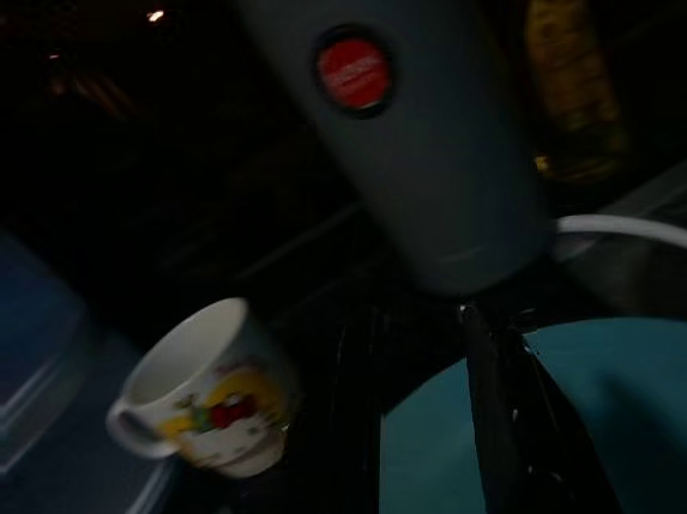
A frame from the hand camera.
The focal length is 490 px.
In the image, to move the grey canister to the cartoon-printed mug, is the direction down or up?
down
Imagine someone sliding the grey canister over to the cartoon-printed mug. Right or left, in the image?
left
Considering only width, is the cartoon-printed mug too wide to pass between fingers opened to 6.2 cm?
yes
